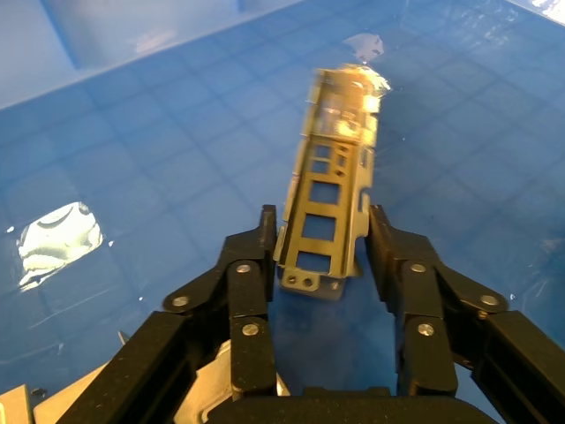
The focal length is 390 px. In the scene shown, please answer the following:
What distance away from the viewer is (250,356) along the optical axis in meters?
0.087

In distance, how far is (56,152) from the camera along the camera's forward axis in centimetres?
24.2

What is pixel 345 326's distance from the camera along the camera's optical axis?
6.75 inches

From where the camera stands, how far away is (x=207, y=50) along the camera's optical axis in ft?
0.975

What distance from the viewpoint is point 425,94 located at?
0.258 m

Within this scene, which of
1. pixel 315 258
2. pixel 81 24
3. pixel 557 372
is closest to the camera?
pixel 557 372

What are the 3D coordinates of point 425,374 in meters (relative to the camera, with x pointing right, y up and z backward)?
(0.031, -0.035, -0.080)

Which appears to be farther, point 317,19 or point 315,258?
point 317,19

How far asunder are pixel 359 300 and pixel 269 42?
0.712ft

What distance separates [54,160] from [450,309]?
23.5cm

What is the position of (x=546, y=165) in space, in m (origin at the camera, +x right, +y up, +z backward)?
(0.156, 0.027, -0.218)

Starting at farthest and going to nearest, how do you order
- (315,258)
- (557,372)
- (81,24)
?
1. (81,24)
2. (315,258)
3. (557,372)

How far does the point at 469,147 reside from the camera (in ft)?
0.750

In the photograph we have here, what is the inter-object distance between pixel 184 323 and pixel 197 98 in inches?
7.85

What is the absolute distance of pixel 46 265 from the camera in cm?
19.7

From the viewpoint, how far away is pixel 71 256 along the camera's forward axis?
0.199 metres

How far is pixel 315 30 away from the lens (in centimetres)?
30.7

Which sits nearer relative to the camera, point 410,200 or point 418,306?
point 418,306

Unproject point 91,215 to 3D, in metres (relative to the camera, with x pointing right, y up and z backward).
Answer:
(-0.104, -0.002, -0.214)

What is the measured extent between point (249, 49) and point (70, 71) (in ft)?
0.420

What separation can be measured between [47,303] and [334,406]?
0.550 ft

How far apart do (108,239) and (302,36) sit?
211mm

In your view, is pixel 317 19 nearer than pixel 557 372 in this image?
No
